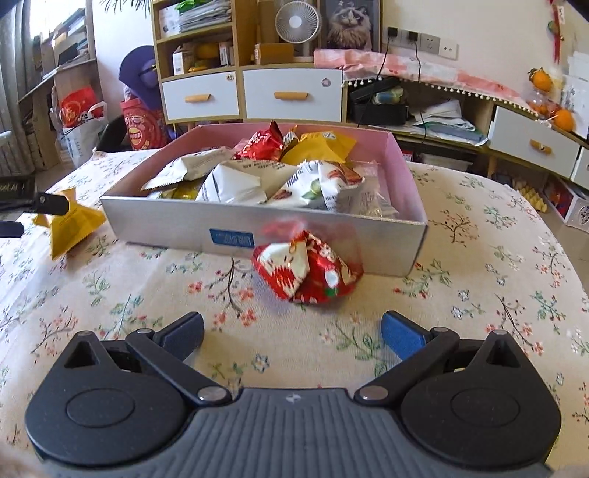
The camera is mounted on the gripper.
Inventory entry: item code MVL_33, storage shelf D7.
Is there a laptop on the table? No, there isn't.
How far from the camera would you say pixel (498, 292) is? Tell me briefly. Somewhere near 16.2 centimeters.
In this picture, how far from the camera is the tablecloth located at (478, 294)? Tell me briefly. 16.3 centimeters.
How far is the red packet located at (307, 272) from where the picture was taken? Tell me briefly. Close to 14.9 centimeters.
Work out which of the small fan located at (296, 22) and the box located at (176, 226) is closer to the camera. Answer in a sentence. The box is nearer the lens.
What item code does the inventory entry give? MVL_33
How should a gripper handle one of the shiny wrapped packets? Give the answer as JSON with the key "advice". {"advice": "Grip it gently so the wrapper doesn't tear and the contents aren't crushed."}
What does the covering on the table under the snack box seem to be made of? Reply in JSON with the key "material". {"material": "fabric"}
